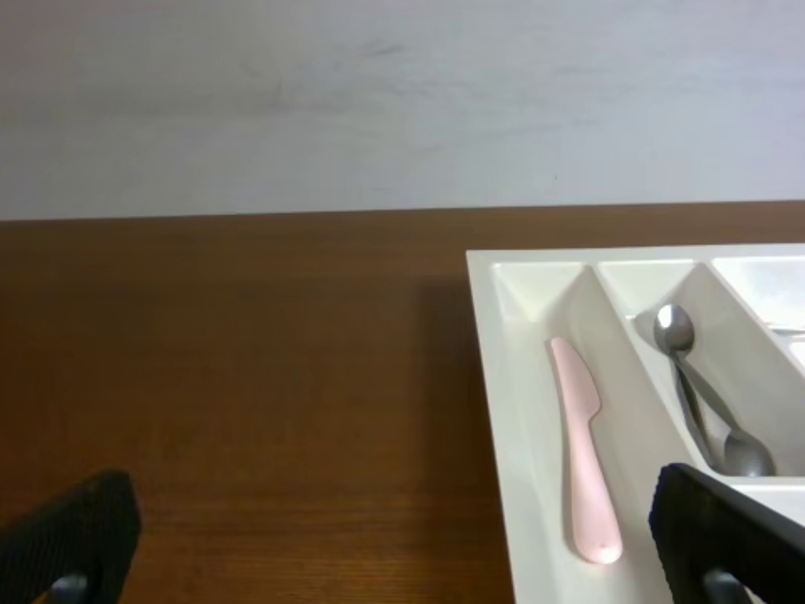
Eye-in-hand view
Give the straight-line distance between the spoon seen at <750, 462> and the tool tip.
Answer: ~0.284 metres
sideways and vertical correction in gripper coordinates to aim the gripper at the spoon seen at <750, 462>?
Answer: 0.193 metres to the right, 0.137 metres down
